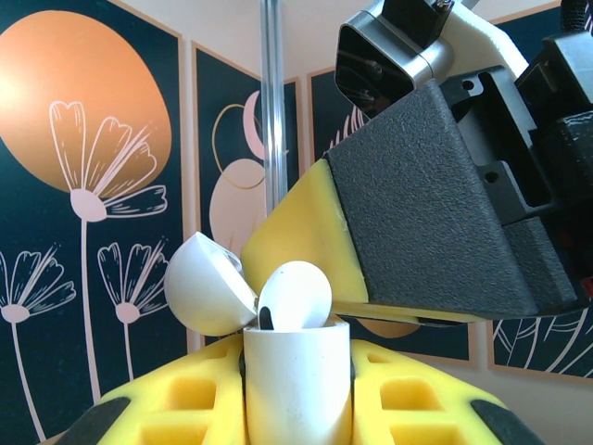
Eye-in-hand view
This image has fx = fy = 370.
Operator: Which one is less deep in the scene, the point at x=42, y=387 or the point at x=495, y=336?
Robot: point at x=42, y=387
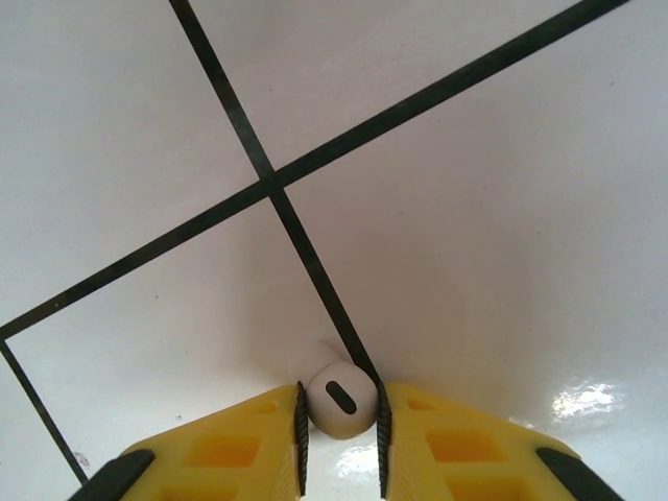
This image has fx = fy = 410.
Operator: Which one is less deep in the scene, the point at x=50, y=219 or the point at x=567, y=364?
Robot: point at x=567, y=364
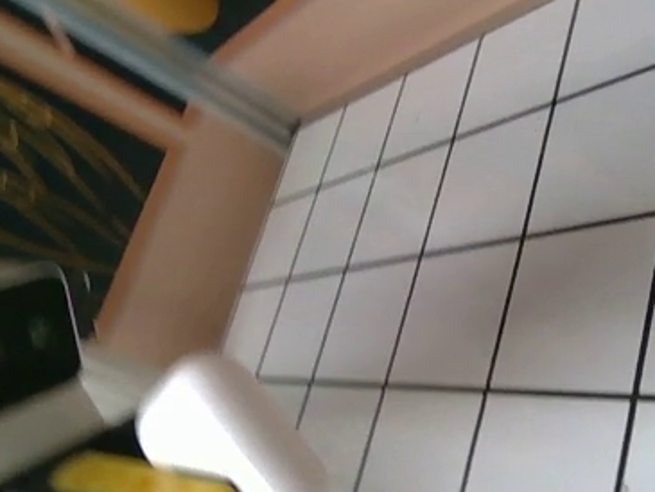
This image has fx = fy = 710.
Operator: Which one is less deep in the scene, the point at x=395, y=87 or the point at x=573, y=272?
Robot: point at x=573, y=272
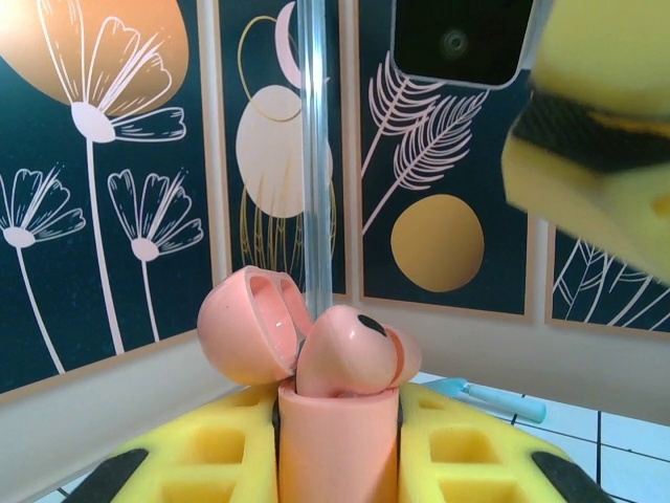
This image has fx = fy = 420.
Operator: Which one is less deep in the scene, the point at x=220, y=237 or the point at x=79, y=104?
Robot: point at x=79, y=104
